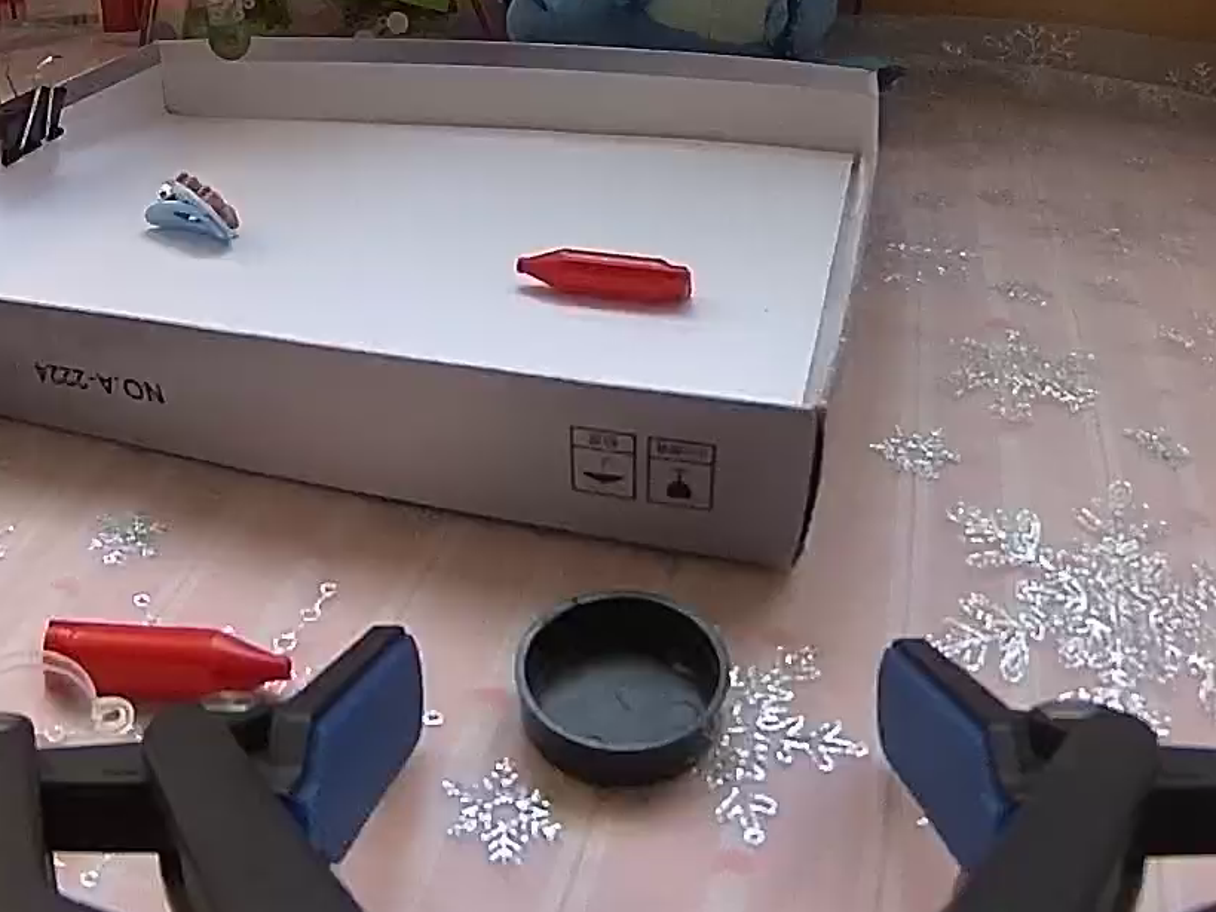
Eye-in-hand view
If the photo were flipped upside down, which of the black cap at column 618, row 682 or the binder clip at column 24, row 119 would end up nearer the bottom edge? The binder clip
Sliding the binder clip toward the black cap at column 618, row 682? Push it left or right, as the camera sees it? Right
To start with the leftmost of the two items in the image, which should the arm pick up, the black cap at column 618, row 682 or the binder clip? The binder clip
